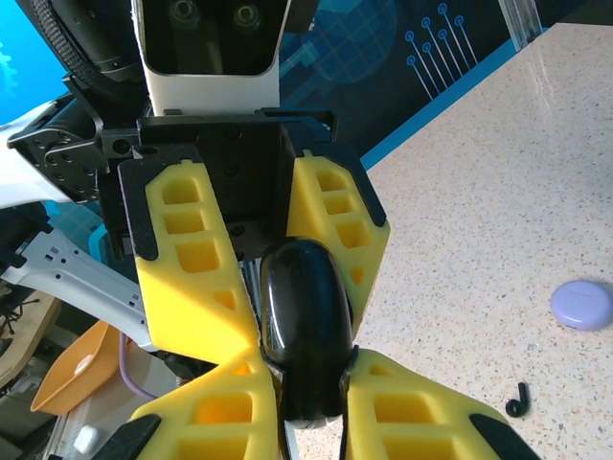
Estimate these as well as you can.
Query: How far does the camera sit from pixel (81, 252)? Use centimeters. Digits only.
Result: 45.9
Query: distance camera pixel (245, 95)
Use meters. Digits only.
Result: 0.148
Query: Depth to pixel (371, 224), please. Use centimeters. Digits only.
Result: 12.4
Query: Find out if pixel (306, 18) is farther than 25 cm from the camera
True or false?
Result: False.
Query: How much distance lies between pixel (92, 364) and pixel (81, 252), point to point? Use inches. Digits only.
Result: 17.7
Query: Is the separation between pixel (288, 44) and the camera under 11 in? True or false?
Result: False.
